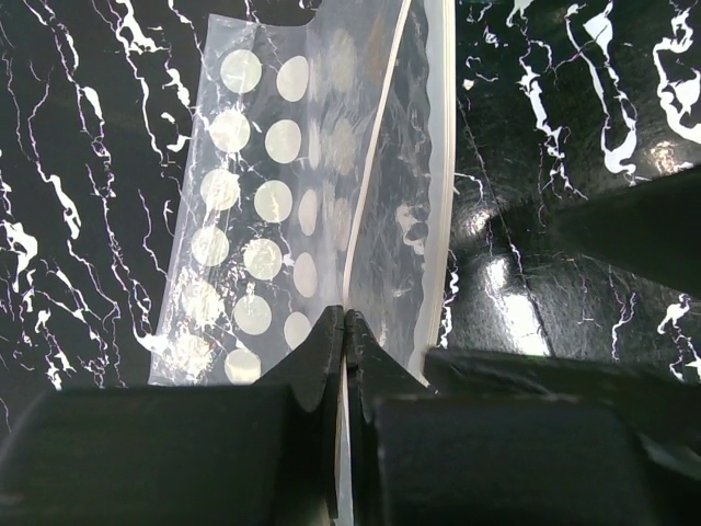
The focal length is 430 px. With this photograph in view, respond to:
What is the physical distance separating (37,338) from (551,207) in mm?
404

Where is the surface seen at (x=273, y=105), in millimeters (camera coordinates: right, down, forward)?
(-54, -111, 293)

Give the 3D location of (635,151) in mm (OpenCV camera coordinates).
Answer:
(170, -69, 254)

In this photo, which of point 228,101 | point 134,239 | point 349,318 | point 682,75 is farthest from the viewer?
point 134,239

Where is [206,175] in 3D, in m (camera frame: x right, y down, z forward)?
(-0.105, -0.066, 0.307)

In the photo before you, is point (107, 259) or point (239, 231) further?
point (107, 259)

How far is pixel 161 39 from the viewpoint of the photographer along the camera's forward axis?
0.998ft

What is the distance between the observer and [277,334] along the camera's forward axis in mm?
308

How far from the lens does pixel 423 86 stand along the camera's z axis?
0.892 feet

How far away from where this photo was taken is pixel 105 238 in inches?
12.89

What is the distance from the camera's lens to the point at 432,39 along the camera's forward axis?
0.267 m

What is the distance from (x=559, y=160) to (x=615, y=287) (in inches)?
3.39

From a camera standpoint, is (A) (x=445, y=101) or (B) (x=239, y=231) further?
(B) (x=239, y=231)

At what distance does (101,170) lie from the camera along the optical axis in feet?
1.059

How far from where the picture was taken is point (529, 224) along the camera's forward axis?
0.269m

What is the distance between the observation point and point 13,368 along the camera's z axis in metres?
0.355

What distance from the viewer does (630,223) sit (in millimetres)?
142

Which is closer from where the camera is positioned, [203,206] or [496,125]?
[496,125]

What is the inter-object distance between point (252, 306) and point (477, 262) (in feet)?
0.524

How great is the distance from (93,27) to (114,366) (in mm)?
257

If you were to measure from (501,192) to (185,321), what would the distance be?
0.243m

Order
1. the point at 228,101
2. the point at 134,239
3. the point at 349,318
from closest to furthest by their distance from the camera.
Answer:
1. the point at 349,318
2. the point at 228,101
3. the point at 134,239

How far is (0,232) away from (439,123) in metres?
0.357
